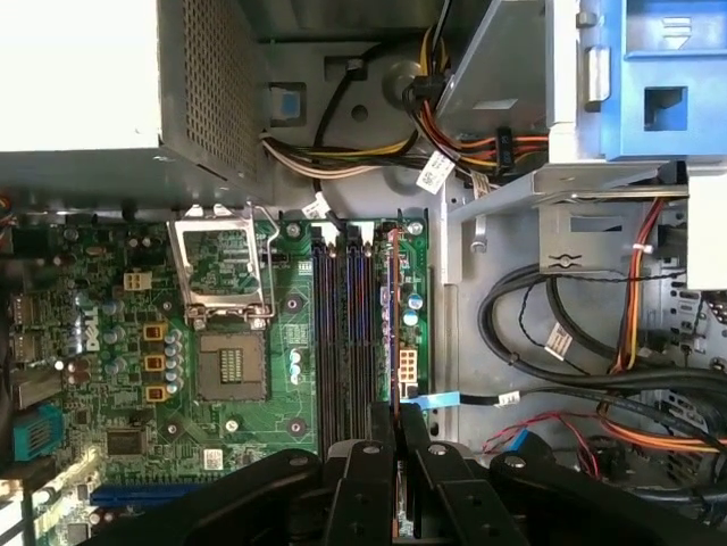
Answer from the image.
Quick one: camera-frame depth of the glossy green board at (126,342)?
10.6 in
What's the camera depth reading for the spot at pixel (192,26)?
5.8 in
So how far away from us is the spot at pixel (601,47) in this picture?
4.5 in
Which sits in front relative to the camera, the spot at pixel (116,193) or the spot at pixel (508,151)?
the spot at pixel (116,193)
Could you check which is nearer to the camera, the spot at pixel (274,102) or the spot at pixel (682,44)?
the spot at pixel (682,44)
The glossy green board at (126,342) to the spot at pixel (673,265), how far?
12.2 in
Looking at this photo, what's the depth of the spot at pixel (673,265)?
9.0 in
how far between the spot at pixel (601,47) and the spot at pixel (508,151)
4.9 in
